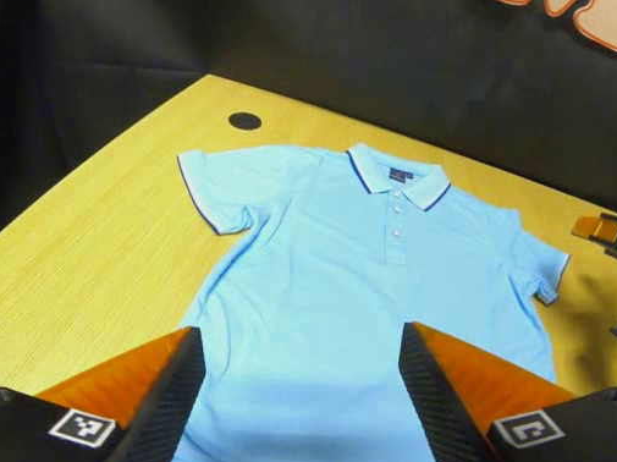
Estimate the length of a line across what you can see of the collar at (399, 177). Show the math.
Actual size ≈ 14.5 cm
Opposite edges: (350, 162), (445, 192)
Size in the image = √((445 - 350)² + (192 - 162)²) = 100 px
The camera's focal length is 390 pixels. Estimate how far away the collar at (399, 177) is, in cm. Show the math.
Depth = focal length × actual size / size in the image = 390 × 14.5 / 100 = 56.5 cm
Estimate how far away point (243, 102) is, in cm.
64.0
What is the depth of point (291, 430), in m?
0.241
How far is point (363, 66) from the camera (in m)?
0.606
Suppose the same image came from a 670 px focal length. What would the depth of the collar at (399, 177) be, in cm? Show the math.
Depth = focal length × actual size / size in the image = 670 × 14.5 / 100 = 97.2 cm
